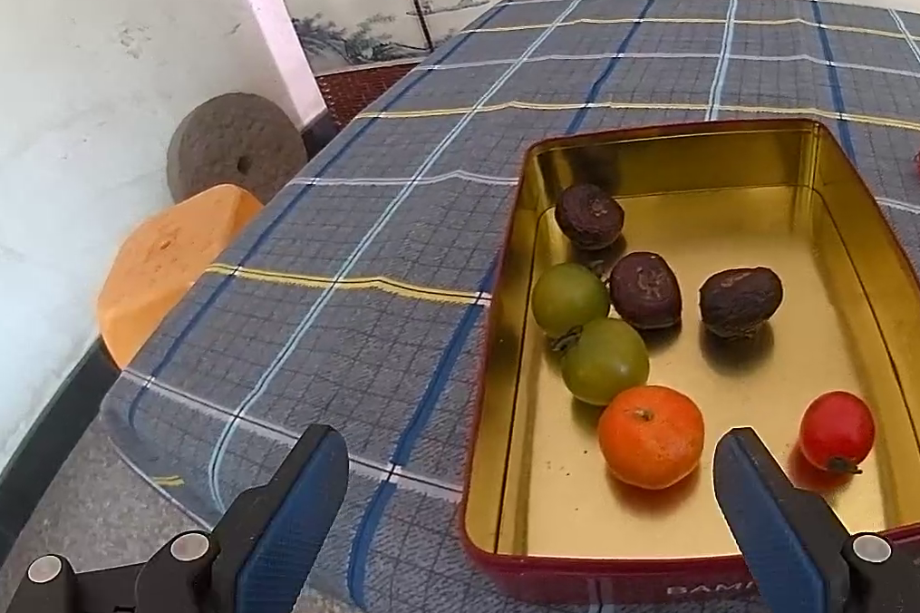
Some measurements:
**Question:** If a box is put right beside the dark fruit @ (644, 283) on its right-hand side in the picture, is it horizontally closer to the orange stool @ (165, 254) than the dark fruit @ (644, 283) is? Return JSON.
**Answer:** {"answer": "no"}

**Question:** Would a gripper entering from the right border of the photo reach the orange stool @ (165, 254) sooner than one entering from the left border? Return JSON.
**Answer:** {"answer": "no"}

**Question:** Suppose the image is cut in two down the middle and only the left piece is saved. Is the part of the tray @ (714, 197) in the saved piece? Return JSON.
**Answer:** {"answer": "no"}

